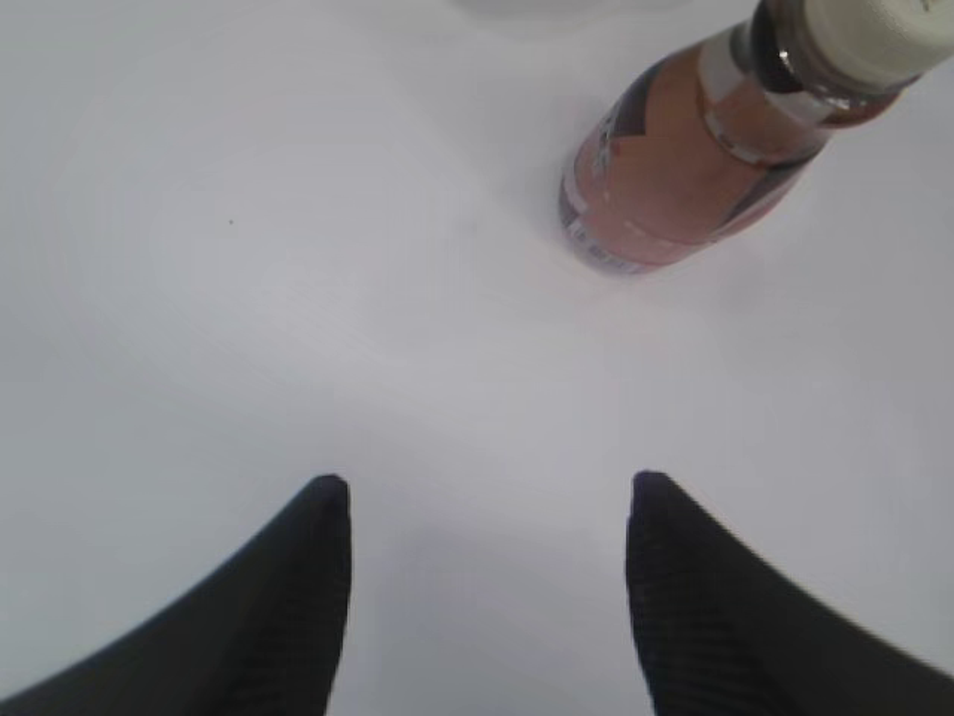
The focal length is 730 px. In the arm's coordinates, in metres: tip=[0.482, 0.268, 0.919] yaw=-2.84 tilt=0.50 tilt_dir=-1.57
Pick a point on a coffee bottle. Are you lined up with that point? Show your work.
Coffee bottle: at (714, 142)
Where the gripper would land: (418, 464)
Offset right in the picture ≈ 0.063 m
Offset up in the picture ≈ 0.086 m
Picture right, in the arm's axes = (cos(yaw), sin(yaw)) = (cos(-2.84), sin(-2.84)) = (-0.955, -0.297)
Picture up, in the arm's axes = (-sin(yaw), cos(yaw)) = (0.297, -0.955)
Move = offset right × picture right + offset up × picture up = 0.063 × (-0.955, -0.297) + 0.086 × (0.297, -0.955) = (-0.035, -0.101) m
Goal = tip + move = (0.482, 0.268) + (-0.035, -0.101) = (0.447, 0.167) m
Length of the move = √((-0.035)² + (-0.101)²) = 0.107 m
Lined up (within 0.02 m)? 0.107 ≥ 0.02, so no
